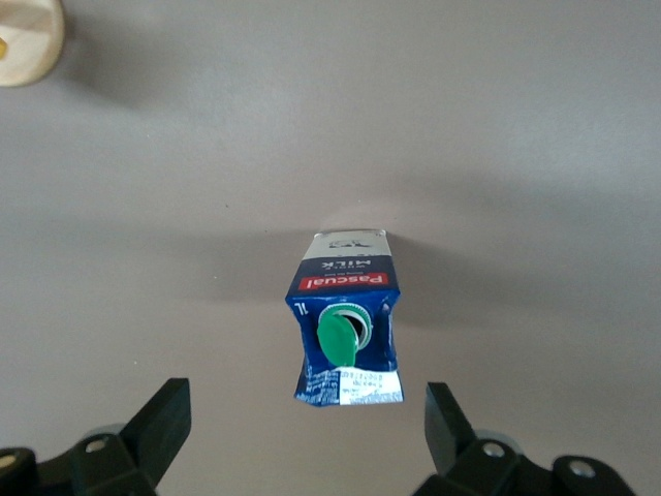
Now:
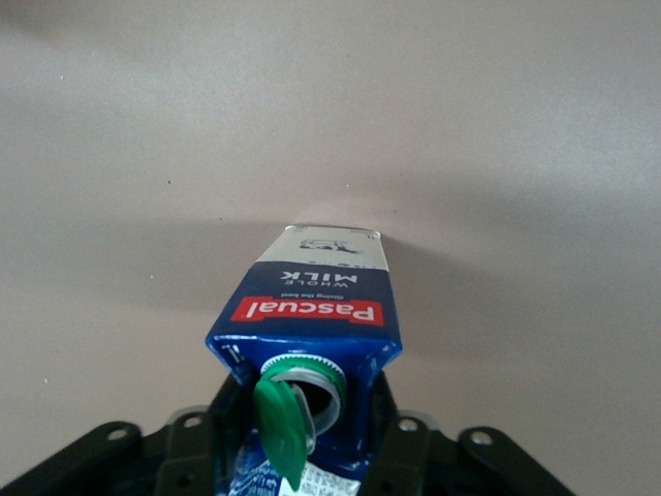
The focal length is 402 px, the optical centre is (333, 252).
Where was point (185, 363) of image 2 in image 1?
[242, 342]
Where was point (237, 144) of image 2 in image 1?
[275, 174]
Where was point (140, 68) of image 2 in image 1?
[204, 125]
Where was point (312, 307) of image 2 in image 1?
[345, 279]
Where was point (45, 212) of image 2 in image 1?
[136, 233]
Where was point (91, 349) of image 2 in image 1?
[170, 336]
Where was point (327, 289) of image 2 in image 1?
[352, 269]
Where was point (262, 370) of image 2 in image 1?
[320, 317]
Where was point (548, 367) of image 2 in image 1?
[523, 328]
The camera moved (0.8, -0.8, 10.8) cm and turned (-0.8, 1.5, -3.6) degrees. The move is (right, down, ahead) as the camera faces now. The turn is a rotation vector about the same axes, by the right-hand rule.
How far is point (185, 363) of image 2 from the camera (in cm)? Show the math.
Match in image 1: (242, 342)
Lens distortion: small
Without the rotation = (242, 342) rotated by (0.8, -1.5, 3.6) degrees = (226, 330)
Parallax in x = 226 − 185 = 41 px
Pixels from centre = 226 − 333 = -107 px
Depth = (focal length × move right − pixels from centre × move ahead) ÷ parallax = (402 × 0.8 − (-107) × 10.8) ÷ 41 = (321.6 − (-1155.6)) ÷ 41 = 1477.2 ÷ 41 = 36.0 cm
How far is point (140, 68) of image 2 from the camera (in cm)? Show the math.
Match in image 1: (204, 125)
Lens distortion: small
Without the rotation = (204, 125) rotated by (0.8, -1.5, 3.6) degrees = (200, 109)
Parallax in x = 200 − 140 = 60 px
Pixels from centre = 200 − 333 = -133 px
Depth = (focal length × move right − pixels from centre × move ahead) ÷ parallax = (402 × 0.8 − (-133) × 10.8) ÷ 60 = (321.6 − (-1436.4)) ÷ 60 = 1758 ÷ 60 = 29.3 cm
